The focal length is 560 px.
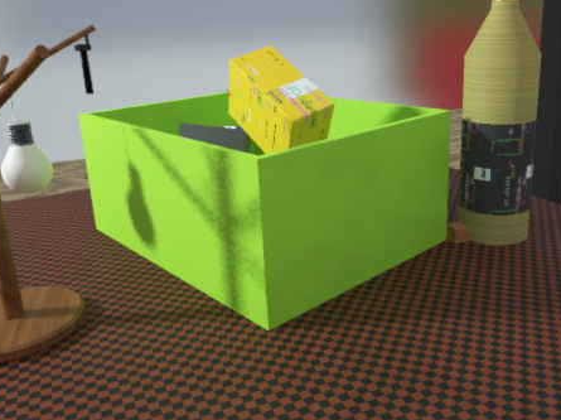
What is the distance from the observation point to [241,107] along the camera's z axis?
26.20 inches

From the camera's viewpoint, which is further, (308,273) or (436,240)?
(436,240)

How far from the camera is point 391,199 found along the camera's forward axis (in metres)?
0.627

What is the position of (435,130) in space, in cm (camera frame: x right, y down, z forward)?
(18.5, -9.5, 65.4)

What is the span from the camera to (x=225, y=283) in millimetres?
585

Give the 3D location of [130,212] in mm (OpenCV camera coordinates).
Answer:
(-192, 3, 725)

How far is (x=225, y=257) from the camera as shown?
1.876 feet

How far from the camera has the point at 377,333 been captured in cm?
52.7

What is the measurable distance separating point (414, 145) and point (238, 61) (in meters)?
0.224

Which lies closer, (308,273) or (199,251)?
(308,273)

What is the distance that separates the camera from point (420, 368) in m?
0.473

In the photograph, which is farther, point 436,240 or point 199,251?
point 436,240

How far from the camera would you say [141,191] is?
26.90 inches

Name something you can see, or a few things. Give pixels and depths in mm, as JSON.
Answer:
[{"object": "bulb", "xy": [25, 160], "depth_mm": 646}, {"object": "bottle", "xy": [499, 124], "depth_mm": 646}, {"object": "box", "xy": [276, 101], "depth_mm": 599}]

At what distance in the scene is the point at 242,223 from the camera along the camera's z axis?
0.531 meters

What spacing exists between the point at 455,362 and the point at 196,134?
441mm

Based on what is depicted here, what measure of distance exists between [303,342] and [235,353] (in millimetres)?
63

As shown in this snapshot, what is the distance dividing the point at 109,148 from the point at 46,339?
0.912ft
